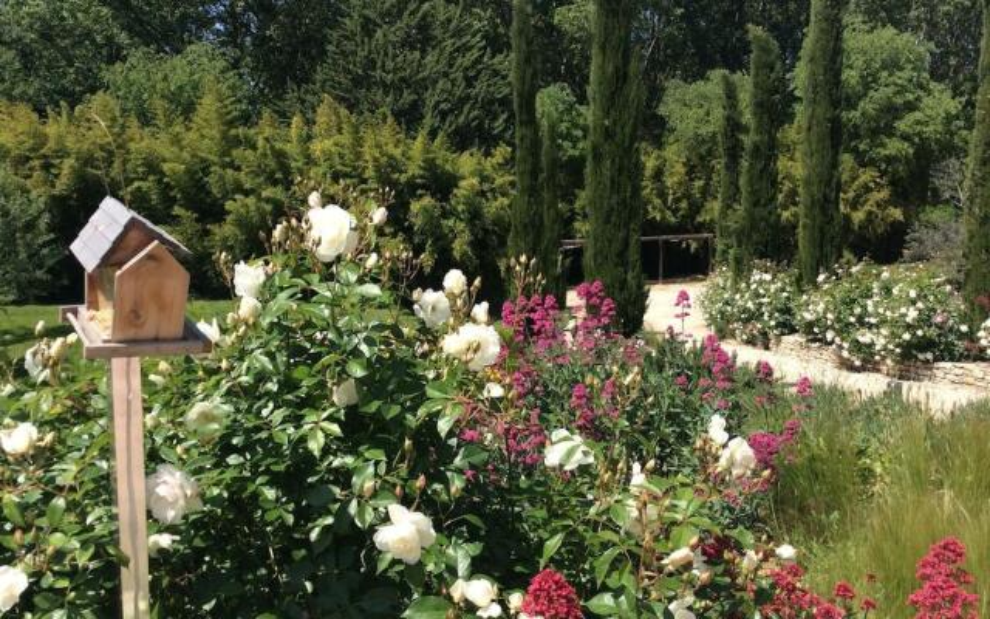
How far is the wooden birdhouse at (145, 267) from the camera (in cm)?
153.4
